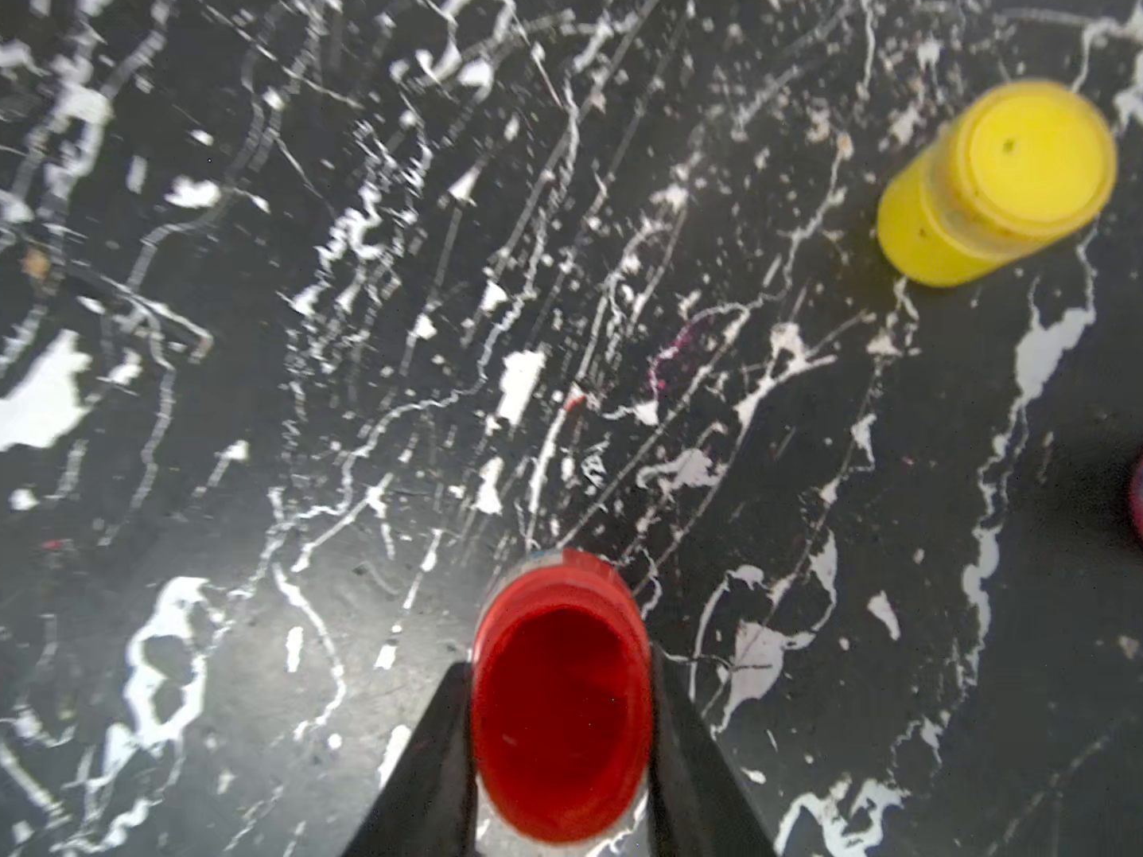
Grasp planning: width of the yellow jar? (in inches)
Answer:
1.2 inches
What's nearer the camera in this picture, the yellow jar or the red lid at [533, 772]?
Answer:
the red lid
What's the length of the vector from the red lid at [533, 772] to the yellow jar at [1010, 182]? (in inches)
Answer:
5.5 inches
